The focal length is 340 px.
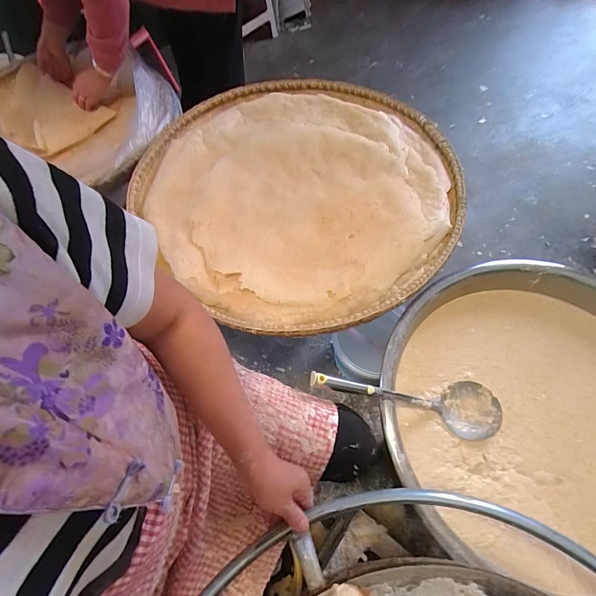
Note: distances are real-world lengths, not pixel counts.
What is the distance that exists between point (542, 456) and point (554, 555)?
0.487ft

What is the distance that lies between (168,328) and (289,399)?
9.48 inches

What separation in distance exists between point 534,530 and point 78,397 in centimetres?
53.1

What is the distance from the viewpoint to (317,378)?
1.806 ft

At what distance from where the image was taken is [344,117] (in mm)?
916

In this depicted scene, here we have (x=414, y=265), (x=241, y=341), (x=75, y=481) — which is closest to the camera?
(x=75, y=481)

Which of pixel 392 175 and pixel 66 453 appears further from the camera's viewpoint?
pixel 392 175

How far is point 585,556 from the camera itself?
16.06 inches

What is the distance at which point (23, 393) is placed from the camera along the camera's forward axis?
190 mm

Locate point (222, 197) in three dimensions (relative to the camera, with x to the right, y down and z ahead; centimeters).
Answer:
(-19.1, -25.3, 84.8)

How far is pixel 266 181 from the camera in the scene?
2.807 feet

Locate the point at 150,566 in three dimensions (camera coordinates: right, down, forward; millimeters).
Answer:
(-168, 307, 383)

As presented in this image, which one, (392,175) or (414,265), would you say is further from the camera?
(392,175)

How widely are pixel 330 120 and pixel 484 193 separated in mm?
690

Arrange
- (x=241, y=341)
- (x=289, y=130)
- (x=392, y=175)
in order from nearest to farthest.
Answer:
(x=392, y=175)
(x=289, y=130)
(x=241, y=341)

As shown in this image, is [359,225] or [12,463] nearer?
[12,463]

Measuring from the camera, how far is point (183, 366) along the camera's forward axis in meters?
0.396

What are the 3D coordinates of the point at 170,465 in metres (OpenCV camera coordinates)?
(-0.116, 0.153, 0.306)

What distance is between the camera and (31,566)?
0.206 metres

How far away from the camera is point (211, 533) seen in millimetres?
510

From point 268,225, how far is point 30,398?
2.126 feet

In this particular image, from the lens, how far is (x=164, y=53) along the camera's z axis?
185.3 cm

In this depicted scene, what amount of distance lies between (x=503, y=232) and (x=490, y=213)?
0.084 m
